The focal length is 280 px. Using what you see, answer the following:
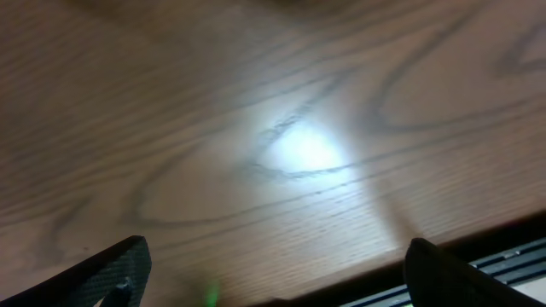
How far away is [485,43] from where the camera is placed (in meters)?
0.177

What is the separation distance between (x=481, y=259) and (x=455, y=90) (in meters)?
0.167

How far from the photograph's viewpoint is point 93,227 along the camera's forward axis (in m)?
0.233

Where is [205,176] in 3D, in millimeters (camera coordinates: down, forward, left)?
(18, 215, 54)

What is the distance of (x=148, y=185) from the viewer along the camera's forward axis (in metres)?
0.216

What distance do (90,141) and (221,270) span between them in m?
0.161

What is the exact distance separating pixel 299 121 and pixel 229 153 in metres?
0.056

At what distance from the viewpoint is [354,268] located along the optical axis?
272 mm

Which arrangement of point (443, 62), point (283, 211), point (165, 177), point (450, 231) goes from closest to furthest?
1. point (443, 62)
2. point (165, 177)
3. point (283, 211)
4. point (450, 231)

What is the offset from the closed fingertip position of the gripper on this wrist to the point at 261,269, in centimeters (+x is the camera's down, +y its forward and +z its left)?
(7.7, 17.2, 1.2)

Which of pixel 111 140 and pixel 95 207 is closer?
pixel 111 140

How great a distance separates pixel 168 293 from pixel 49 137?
18.2cm

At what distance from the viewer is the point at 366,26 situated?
169 mm

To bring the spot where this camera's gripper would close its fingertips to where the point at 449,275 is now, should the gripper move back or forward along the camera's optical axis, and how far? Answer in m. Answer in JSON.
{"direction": "back", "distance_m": 0.025}

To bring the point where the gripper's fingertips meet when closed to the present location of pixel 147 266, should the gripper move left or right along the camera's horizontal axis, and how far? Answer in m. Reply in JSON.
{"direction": "left", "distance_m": 0.044}

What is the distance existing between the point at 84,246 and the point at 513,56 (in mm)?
363

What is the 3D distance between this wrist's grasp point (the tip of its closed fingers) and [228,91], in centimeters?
12.0

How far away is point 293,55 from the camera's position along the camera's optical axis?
6.90 inches

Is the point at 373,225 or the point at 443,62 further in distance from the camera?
the point at 373,225

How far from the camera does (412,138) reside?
20.7 cm

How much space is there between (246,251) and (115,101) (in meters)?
0.165

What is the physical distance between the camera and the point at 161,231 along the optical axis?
23.9cm

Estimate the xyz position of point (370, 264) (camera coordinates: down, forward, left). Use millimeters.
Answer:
(109, 271, -94)

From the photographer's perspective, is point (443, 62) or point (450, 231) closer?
point (443, 62)

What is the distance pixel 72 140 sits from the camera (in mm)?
195

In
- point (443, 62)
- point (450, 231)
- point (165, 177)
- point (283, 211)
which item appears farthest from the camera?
point (450, 231)

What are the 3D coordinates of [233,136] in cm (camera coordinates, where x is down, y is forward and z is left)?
(-1.2, 20.0, 3.0)
